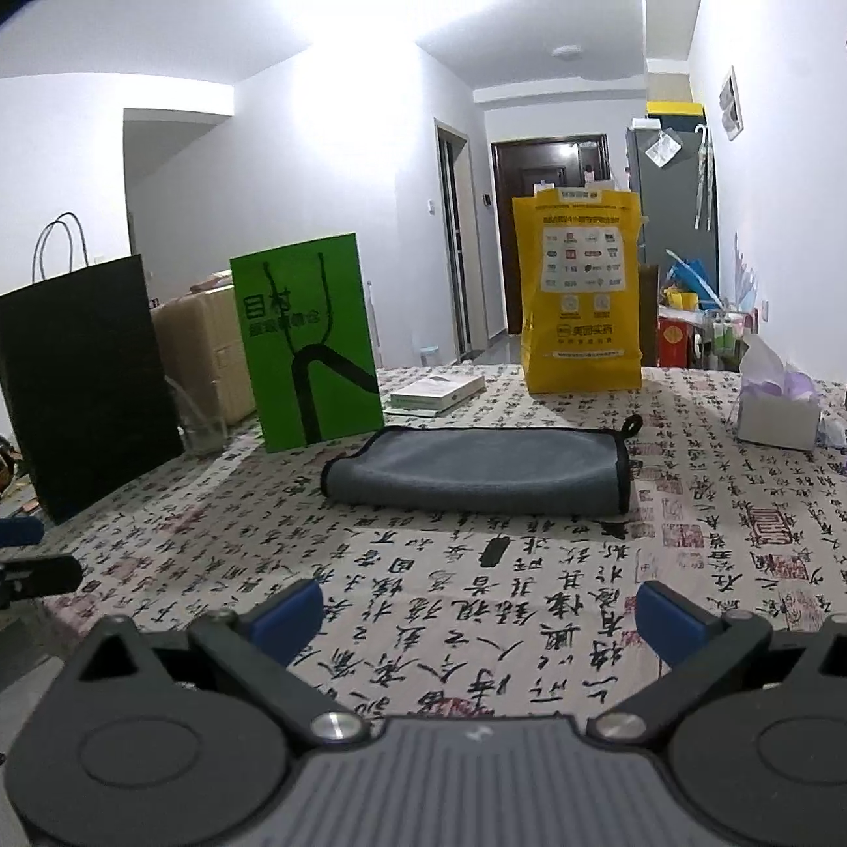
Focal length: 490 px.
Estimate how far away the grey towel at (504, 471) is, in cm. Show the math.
Physical size: about 29.2 cm
Edges: (321, 480), (629, 465)
Apparent size = sqrt((629 - 321)^2 + (480 - 465)^2) = 308 px
Depth = focal length * physical size / apparent size = 490 * 29.2 / 308 = 46.5 cm
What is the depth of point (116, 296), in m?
0.51
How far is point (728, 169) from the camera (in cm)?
202.8
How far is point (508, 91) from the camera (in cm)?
365.2
